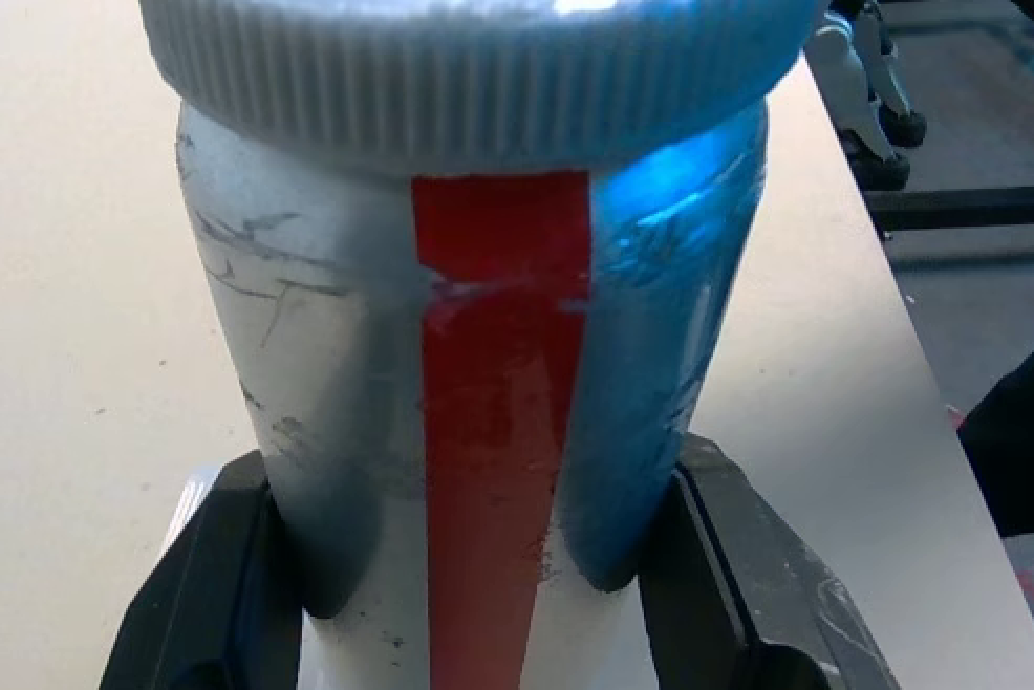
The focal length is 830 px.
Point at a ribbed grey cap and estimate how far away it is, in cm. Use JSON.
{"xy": [437, 47], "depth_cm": 5.8}
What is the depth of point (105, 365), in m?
0.311
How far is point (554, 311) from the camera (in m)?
0.074
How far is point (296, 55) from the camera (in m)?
0.061
